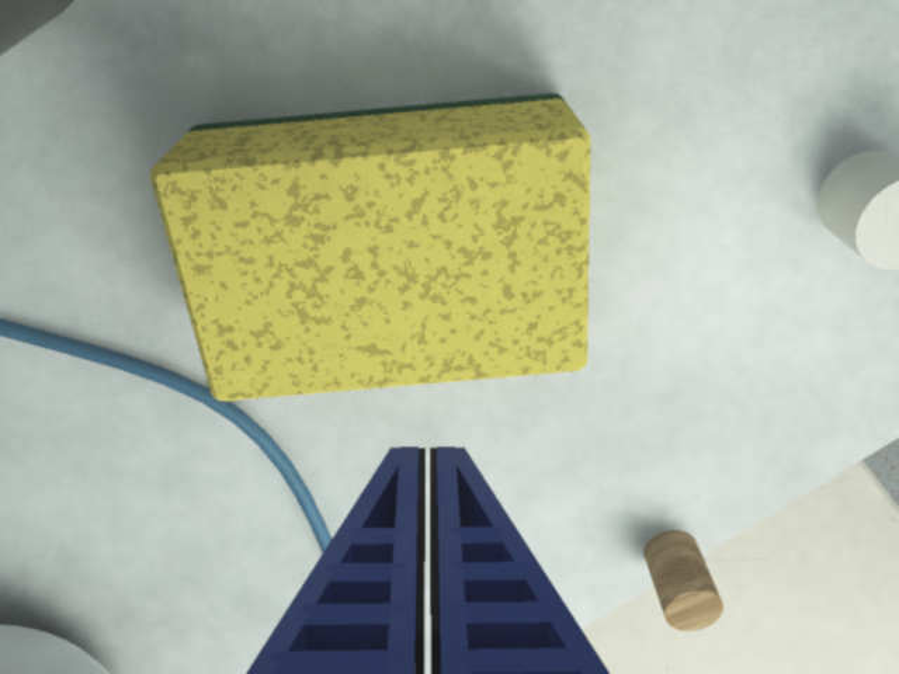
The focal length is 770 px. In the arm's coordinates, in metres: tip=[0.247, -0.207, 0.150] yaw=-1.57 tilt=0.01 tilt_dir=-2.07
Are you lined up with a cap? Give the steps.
Cap: pixel (864, 207)
Spot straight below the gripper: (424, 308)
Gap right in the picture ≈ 0.116 m
Gap up in the picture ≈ 0.022 m
Picture right, in the arm's axes = (cos(yaw), sin(yaw)) = (cos(-1.57), sin(-1.57)) = (0.001, -1.000)
Picture up, in the arm's axes = (-sin(yaw), cos(yaw)) = (1.000, 0.001)
Move = gap right × picture right + gap up × picture up = 0.116 × (0.001, -1.000) + 0.022 × (1.000, 0.001) = (0.022, -0.116) m
Goal = tip + move = (0.247, -0.207) + (0.022, -0.116) = (0.269, -0.323) m
Distance to move = √(0.022² + (-0.116)²) = 0.118 m
Lined up (within 0.02 m)? 0.118 ≥ 0.02, so no
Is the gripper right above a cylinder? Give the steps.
Cylinder: pixel (683, 582)
Spot straight below the gripper: (424, 308)
Gap right in the picture ≈ 0.091 m
Gap up in the picture ≈ -0.115 m
Picture right, in the arm's axes = (cos(yaw), sin(yaw)) = (cos(-1.57), sin(-1.57)) = (0.001, -1.000)
Picture up, in the arm's axes = (-sin(yaw), cos(yaw)) = (1.000, 0.001)
Move = gap right × picture right + gap up × picture up = 0.091 × (0.001, -1.000) + (-0.115) × (1.000, 0.001) = (-0.115, -0.091) m
Goal = tip + move = (0.247, -0.207) + (-0.115, -0.091) = (0.132, -0.298) m
Distance to move = √((-0.115)² + (-0.091)²) = 0.147 m
Lined up (within 0.02 m)? 0.147 ≥ 0.02, so no
